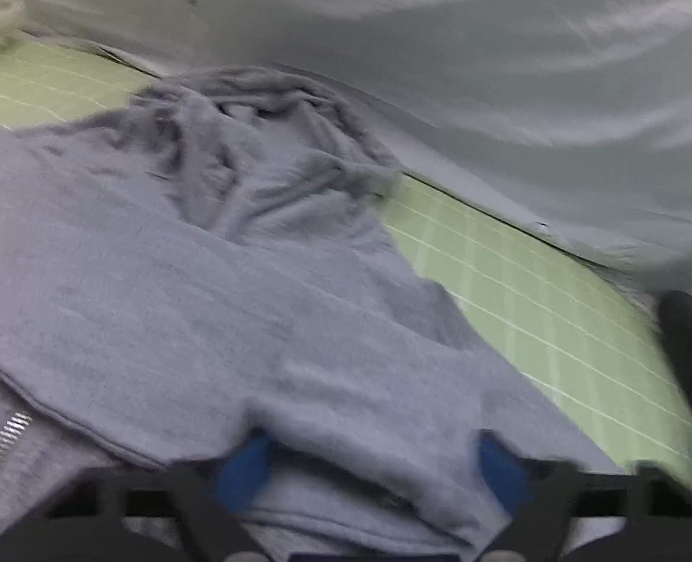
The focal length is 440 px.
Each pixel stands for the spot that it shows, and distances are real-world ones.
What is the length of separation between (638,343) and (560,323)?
0.375 ft

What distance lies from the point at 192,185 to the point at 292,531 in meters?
0.212

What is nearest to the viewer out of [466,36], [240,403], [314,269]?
[240,403]

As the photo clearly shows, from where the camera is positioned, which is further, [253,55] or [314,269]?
[253,55]

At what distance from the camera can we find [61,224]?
204 mm

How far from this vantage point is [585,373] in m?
0.282

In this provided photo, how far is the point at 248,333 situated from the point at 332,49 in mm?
332

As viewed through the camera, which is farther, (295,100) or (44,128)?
(295,100)

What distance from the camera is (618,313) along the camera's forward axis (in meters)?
0.378

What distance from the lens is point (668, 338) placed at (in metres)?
0.349

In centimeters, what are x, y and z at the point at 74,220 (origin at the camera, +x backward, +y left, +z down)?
(-20.9, 15.0, -3.7)

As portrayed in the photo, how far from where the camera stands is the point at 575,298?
36.4 centimetres

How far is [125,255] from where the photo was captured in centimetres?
20.2

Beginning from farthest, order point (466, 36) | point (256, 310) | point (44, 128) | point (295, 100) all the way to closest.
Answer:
point (295, 100)
point (466, 36)
point (44, 128)
point (256, 310)

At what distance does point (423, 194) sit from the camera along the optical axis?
39.9 centimetres

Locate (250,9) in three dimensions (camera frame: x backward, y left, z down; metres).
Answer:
(-0.386, 0.102, -0.283)

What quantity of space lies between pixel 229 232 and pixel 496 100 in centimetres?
29.1

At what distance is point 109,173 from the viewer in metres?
0.249

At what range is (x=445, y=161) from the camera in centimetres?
42.8

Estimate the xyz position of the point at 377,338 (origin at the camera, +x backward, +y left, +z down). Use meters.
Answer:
(-0.176, -0.013, 0.023)

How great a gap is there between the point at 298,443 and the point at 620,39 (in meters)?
0.410

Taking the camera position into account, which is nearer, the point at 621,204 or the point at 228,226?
the point at 228,226

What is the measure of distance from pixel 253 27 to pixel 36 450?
425 mm
